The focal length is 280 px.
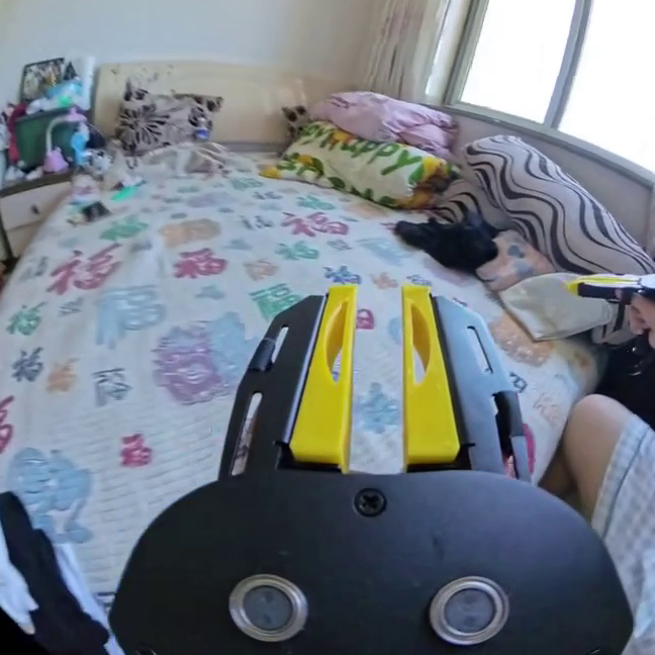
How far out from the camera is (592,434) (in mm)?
359

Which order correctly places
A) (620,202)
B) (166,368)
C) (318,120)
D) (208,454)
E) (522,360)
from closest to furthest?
(208,454)
(166,368)
(522,360)
(620,202)
(318,120)

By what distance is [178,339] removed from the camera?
479 mm

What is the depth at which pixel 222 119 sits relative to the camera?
60.01 inches

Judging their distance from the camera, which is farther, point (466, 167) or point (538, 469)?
point (466, 167)

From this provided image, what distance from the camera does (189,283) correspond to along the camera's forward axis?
1.957 ft

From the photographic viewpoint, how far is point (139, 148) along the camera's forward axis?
1210mm

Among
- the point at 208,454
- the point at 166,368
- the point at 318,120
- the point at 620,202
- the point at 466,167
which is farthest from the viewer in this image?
the point at 318,120

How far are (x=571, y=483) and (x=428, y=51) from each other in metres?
2.229

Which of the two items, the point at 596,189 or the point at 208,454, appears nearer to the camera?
the point at 208,454

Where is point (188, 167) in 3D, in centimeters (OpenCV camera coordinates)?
(-73.4, -75.7, 120.1)

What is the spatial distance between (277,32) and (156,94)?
0.952 m

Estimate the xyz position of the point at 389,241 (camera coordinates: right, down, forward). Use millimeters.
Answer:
(203, -284, 890)

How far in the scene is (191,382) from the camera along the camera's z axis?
1.389 feet

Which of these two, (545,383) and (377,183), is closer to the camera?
(545,383)

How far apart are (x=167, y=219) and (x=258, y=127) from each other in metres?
1.348

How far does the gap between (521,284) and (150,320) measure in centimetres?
91.4

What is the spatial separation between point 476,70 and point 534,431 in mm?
2122

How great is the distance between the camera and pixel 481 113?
1.183m

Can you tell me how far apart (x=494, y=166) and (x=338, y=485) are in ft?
4.010

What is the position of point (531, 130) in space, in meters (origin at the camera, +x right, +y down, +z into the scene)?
(0.989, -0.955, 0.926)

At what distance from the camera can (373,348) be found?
0.522m

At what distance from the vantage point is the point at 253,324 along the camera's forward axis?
533 mm
